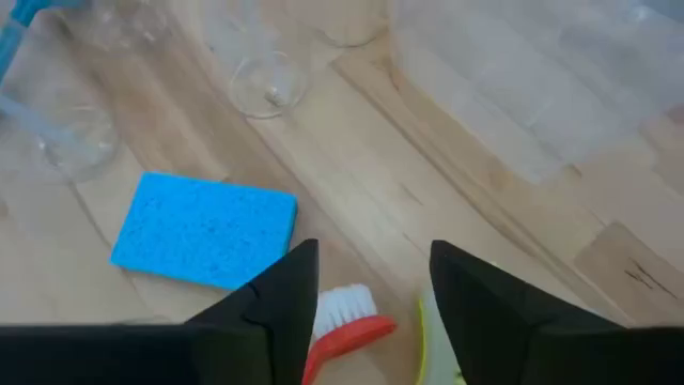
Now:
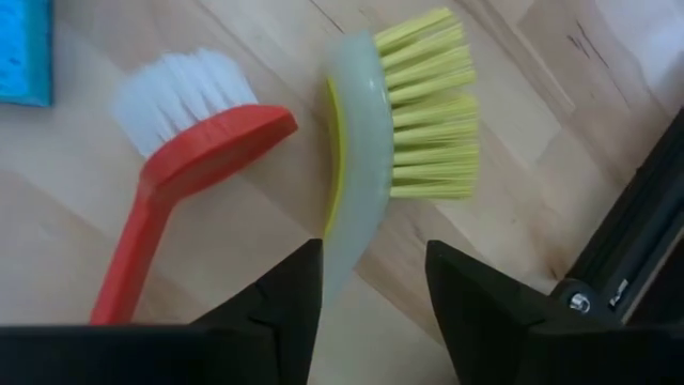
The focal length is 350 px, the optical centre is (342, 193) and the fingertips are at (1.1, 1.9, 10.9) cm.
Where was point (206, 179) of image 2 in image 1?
[341, 351]
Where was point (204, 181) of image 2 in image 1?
[340, 353]
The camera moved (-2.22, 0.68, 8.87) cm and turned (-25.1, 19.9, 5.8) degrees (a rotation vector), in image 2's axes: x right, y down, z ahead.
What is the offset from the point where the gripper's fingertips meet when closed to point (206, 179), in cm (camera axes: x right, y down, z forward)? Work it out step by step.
Same point in image 1: (341, 351)
Lens distortion: small
Corrected for the turn = (341, 351) rotated by (25.1, -19.9, -5.8) degrees = (227, 196)
Disparity in x = 227 - 206 = 21 px
Pixels from centre = 227 - 342 = -115 px
Depth = (focal length * move right - pixels from centre * move ahead) / disparity = (350 * (-2.22) - (-115) * 8.87) / 21 = (-777 - (-1020.05)) / 21 = 243.05 / 21 = 11.6 cm
Right of the camera = (x - centre x) * depth / focal length = (206 - 342) * 11.6 / 350 = -4.5 cm
Down from the camera = (y - centre y) * depth / focal length = (179 - 193) * 11.6 / 350 = -0.5 cm
From the fingertips = (right, down, depth) - fingertips = (-4.5, -0.5, 11.6) - (1.1, 1.9, 10.9) = (-5.6, -2.4, 0.7) cm
Would the fingertips close on that exact spot? no
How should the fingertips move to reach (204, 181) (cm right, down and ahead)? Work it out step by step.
Same point in image 1: (340, 353)
Lens distortion: small
Corrected for the turn = (340, 353) rotated by (25.1, -19.9, -5.8) degrees = (226, 198)
Disparity in x = 226 - 204 = 22 px
Pixels from centre = 226 - 342 = -116 px
Depth = (focal length * move right - pixels from centre * move ahead) / disparity = (350 * (-2.22) - (-116) * 8.87) / 22 = (-777 - (-1028.92)) / 22 = 251.92 / 22 = 11.5 cm
Right of the camera = (x - centre x) * depth / focal length = (204 - 342) * 11.5 / 350 = -4.5 cm
Down from the camera = (y - centre y) * depth / focal length = (181 - 193) * 11.5 / 350 = -0.4 cm
From the fingertips = (right, down, depth) - fingertips = (-4.5, -0.4, 11.5) - (1.1, 1.9, 10.9) = (-5.6, -2.3, 0.6) cm
Would the fingertips close on that exact spot? no
